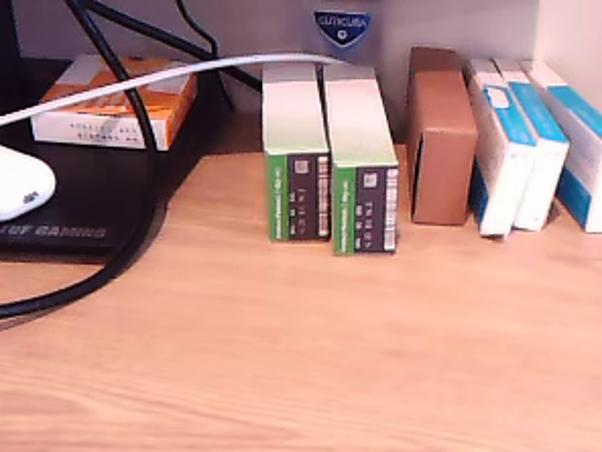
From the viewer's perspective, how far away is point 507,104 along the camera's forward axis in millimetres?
527

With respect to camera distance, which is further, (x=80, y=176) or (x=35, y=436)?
(x=80, y=176)

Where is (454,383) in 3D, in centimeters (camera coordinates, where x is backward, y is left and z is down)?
(-37.1, -6.3, 6.5)

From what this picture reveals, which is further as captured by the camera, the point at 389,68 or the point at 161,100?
the point at 389,68

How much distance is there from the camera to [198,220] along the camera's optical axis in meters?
0.506

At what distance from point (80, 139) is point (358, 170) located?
18.0 cm

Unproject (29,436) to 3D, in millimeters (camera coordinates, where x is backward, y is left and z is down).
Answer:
(-348, 98, 77)

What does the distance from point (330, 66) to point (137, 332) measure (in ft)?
0.808

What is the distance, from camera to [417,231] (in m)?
0.498

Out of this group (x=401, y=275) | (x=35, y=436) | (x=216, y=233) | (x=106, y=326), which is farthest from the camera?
(x=216, y=233)

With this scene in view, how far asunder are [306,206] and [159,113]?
120 millimetres

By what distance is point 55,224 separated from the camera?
0.471m

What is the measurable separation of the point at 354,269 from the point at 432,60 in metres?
0.192

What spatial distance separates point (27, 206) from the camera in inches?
18.66

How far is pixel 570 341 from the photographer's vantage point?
398mm

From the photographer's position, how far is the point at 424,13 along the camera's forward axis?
60.9 centimetres

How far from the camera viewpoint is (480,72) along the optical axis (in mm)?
582

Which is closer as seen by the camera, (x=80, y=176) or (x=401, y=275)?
(x=401, y=275)

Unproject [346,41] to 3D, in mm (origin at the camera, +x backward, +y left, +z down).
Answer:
(-615, -31, -119)

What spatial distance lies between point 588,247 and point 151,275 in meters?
0.226

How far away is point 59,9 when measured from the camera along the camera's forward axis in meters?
0.643

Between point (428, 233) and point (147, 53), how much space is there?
0.242m

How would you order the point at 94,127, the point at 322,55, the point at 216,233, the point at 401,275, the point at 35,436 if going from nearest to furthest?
1. the point at 35,436
2. the point at 401,275
3. the point at 216,233
4. the point at 94,127
5. the point at 322,55
